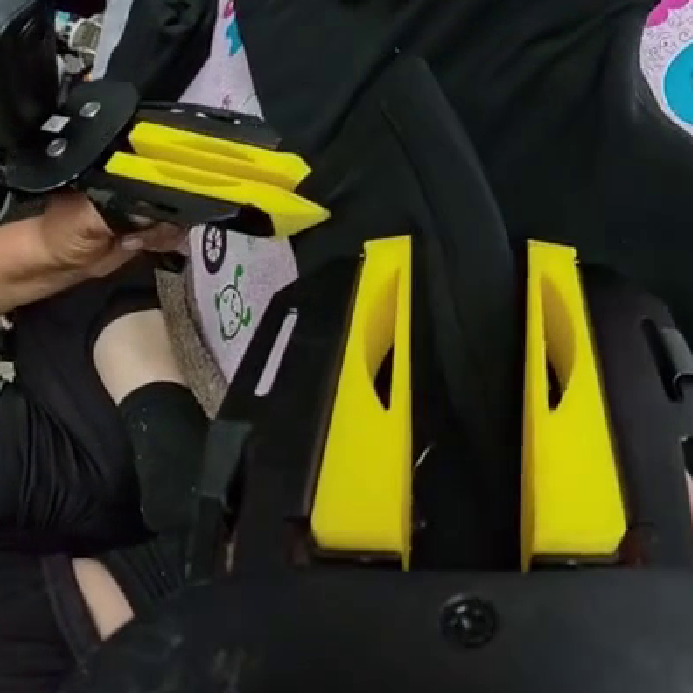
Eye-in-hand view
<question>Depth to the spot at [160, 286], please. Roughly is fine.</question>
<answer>It's about 108 centimetres away.</answer>
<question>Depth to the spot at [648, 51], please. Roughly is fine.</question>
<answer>It's about 37 centimetres away.</answer>
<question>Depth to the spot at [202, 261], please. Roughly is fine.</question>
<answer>It's about 110 centimetres away.</answer>
